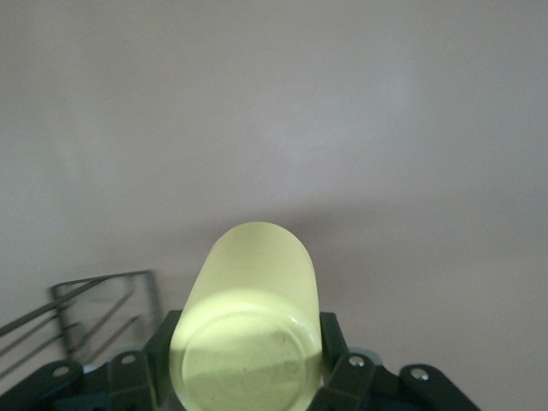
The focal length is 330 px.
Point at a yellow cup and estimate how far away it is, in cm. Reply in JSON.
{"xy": [246, 347], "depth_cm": 11.8}
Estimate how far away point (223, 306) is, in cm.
11.8
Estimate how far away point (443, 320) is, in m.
0.389
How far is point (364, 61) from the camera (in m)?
0.367
